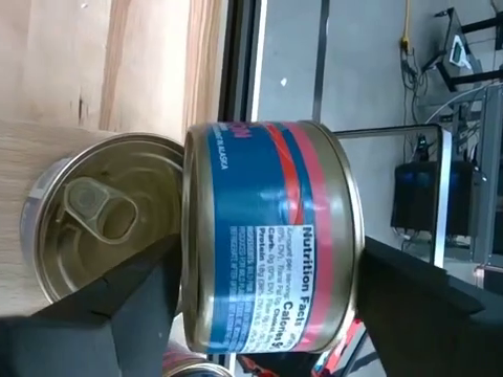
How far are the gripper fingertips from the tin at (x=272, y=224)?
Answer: About 2.4 cm straight-line.
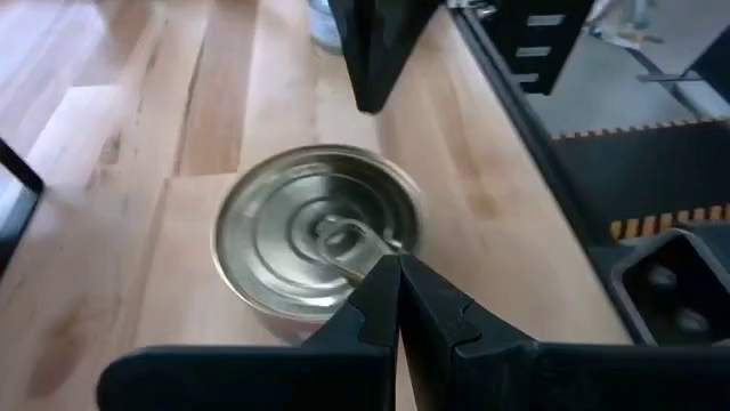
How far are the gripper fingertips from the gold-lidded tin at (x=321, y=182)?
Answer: About 6.6 cm straight-line.
